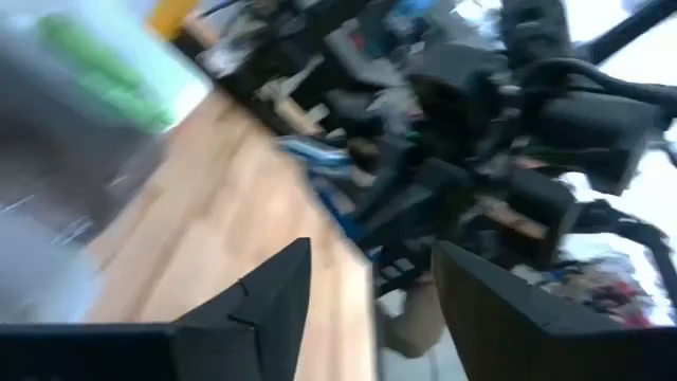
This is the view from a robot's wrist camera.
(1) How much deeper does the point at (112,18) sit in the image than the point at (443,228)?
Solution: 5.4 inches
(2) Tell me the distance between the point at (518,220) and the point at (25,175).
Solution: 14.8 inches
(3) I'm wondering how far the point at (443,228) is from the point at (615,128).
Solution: 5.2 inches
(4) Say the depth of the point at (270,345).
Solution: 2.6 inches
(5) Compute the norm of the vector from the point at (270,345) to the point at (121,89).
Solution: 16.2 inches
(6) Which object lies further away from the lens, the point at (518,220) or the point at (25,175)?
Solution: the point at (25,175)
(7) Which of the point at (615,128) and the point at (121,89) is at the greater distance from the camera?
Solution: the point at (121,89)
